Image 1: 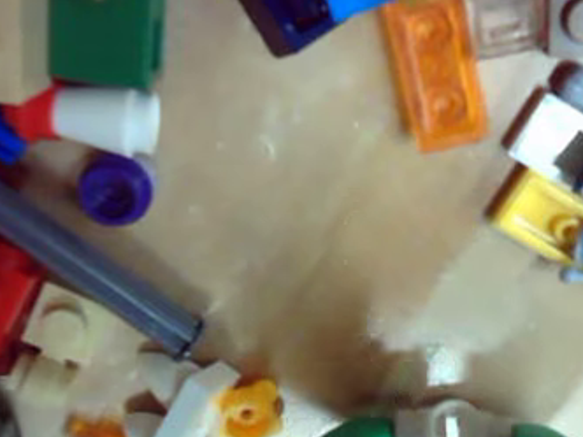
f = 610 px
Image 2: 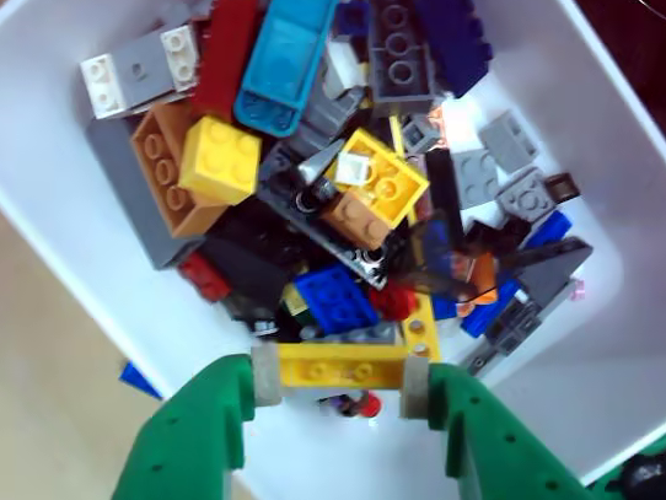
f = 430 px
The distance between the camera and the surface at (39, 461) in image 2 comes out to 20.5 cm.
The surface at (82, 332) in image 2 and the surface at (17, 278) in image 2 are 3.6 cm apart.
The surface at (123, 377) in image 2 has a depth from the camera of 19.1 cm.
